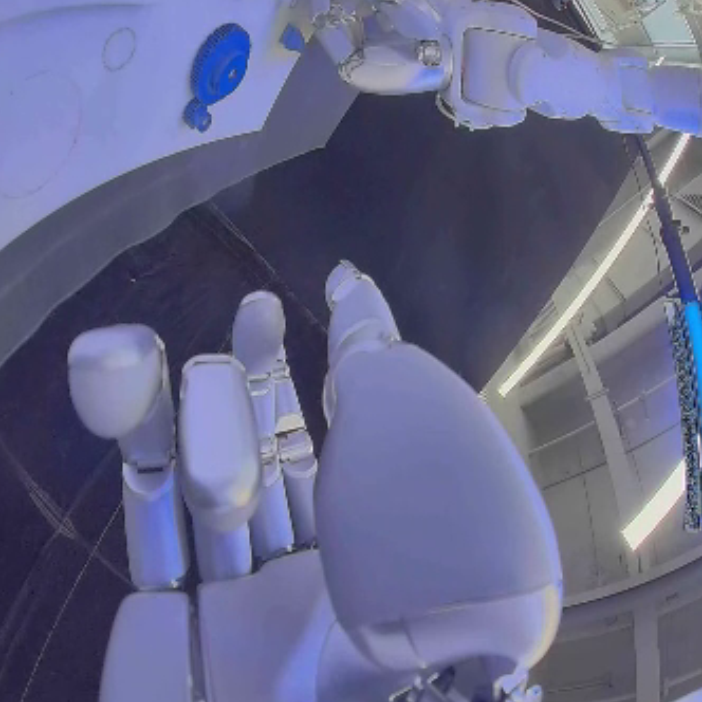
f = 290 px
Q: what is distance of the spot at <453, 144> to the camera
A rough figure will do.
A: 88 cm.
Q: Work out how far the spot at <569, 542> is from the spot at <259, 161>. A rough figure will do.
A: 303 cm.
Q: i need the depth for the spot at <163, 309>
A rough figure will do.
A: 66 cm.
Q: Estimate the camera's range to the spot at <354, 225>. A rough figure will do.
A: 96 cm.
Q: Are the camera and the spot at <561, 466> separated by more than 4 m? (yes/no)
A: No.
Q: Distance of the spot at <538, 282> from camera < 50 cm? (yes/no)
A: No.
